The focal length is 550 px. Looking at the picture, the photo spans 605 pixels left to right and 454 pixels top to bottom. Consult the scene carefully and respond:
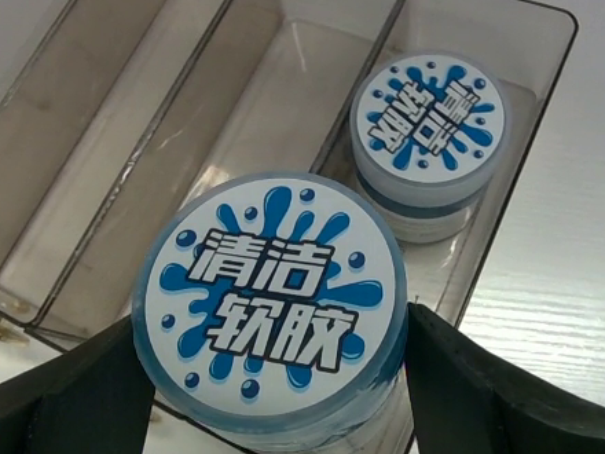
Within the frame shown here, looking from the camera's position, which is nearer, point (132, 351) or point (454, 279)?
point (132, 351)

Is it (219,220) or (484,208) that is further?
(484,208)

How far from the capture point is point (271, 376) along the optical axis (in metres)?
0.11

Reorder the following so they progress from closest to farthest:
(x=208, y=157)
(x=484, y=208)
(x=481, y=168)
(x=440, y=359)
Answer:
(x=440, y=359) < (x=481, y=168) < (x=484, y=208) < (x=208, y=157)

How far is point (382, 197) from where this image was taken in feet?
0.75

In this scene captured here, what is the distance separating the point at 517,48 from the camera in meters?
0.27

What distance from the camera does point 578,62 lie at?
0.30m

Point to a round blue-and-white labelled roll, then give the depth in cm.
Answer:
(271, 293), 12.3 cm

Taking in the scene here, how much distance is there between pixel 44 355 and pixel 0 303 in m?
0.05

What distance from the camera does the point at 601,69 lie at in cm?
29.8

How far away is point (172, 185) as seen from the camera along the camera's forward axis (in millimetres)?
284

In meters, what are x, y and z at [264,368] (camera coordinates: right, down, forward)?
(-0.008, 0.030, 0.113)

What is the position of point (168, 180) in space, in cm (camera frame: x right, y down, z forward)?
(-6.9, -2.3, 27.9)

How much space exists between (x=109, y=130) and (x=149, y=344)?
23.7cm

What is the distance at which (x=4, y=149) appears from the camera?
28.1 cm

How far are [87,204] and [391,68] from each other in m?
0.19

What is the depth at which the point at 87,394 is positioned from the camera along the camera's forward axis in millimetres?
86

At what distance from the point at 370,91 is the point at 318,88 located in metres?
0.09
